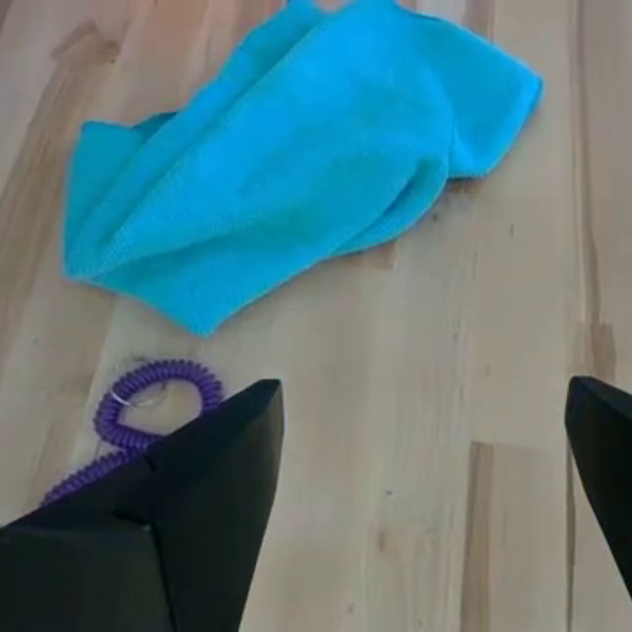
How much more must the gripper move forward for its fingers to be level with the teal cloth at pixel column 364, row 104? 19.4 cm.
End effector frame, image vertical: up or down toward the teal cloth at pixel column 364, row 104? Up.
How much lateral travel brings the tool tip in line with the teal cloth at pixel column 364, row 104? Left: 2.0 cm.
